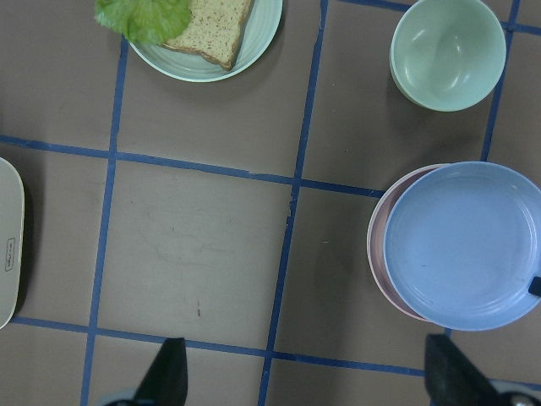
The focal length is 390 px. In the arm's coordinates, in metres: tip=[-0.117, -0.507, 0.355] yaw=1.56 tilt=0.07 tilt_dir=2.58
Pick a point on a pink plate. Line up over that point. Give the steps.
Pink plate: at (378, 220)
Going straight down, the gripper lands at: (274, 233)
Offset right in the picture ~ 0.134 m
Offset up in the picture ~ 0.016 m
Picture right, in the arm's axes = (cos(yaw), sin(yaw)) = (cos(1.56), sin(1.56)) = (0.011, 1.000)
Picture up, in the arm's axes = (-sin(yaw), cos(yaw)) = (-1.000, 0.011)
Move = offset right * picture right + offset up * picture up = 0.134 * (0.011, 1.000) + 0.016 * (-1.000, 0.011) = (-0.015, 0.134) m
Target = tip + move = (-0.117, -0.507) + (-0.015, 0.134) = (-0.132, -0.373) m
Distance to move = sqrt((-0.015)**2 + 0.134**2) = 0.135 m
Lined up already (within 0.02 m)? 0.135 >= 0.02, so no
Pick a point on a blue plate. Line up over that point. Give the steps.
Blue plate: at (462, 237)
Going straight down, the gripper lands at: (274, 233)
Offset right in the picture ~ 0.226 m
Offset up in the picture ~ -0.004 m
Picture right, in the arm's axes = (cos(yaw), sin(yaw)) = (cos(1.56), sin(1.56)) = (0.011, 1.000)
Picture up, in the arm's axes = (-sin(yaw), cos(yaw)) = (-1.000, 0.011)
Move = offset right * picture right + offset up * picture up = 0.226 * (0.011, 1.000) + (-0.004) * (-1.000, 0.011) = (0.006, 0.226) m
Target = tip + move = (-0.117, -0.507) + (0.006, 0.226) = (-0.111, -0.281) m
Distance to move = sqrt(0.006**2 + 0.226**2) = 0.226 m
Lined up already (within 0.02 m)? 0.226 >= 0.02, so no
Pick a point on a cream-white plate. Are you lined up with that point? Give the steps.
Cream-white plate: at (190, 68)
Going straight down, the gripper lands at: (274, 233)
Offset right in the picture ~ -0.101 m
Offset up in the picture ~ 0.214 m
Picture right, in the arm's axes = (cos(yaw), sin(yaw)) = (cos(1.56), sin(1.56)) = (0.011, 1.000)
Picture up, in the arm's axes = (-sin(yaw), cos(yaw)) = (-1.000, 0.011)
Move = offset right * picture right + offset up * picture up = -0.101 * (0.011, 1.000) + 0.214 * (-1.000, 0.011) = (-0.215, -0.099) m
Target = tip + move = (-0.117, -0.507) + (-0.215, -0.099) = (-0.332, -0.606) m
Distance to move = sqrt((-0.215)**2 + (-0.099)**2) = 0.237 m
Lined up (within 0.02 m)? 0.237 >= 0.02, so no
